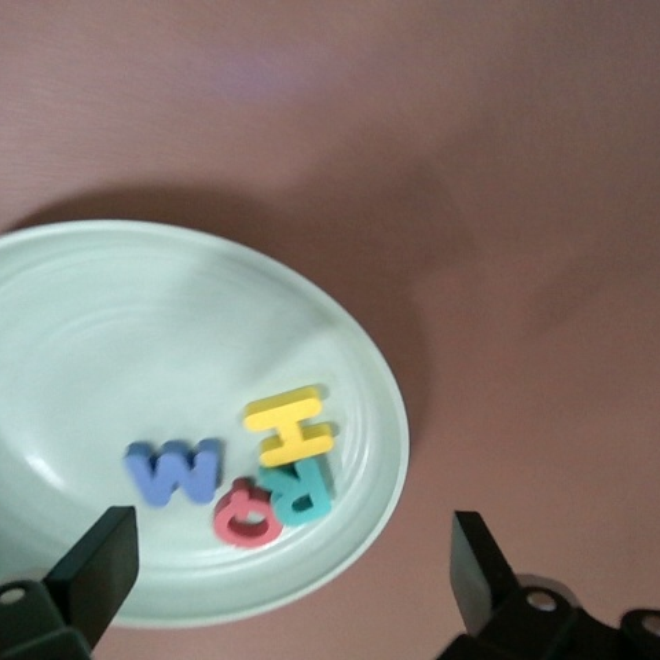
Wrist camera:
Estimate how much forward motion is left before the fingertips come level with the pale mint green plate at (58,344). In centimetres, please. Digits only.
4.2
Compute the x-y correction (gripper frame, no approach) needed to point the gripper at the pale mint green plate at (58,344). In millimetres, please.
left 93; up 56
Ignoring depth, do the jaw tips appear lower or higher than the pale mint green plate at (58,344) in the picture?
lower
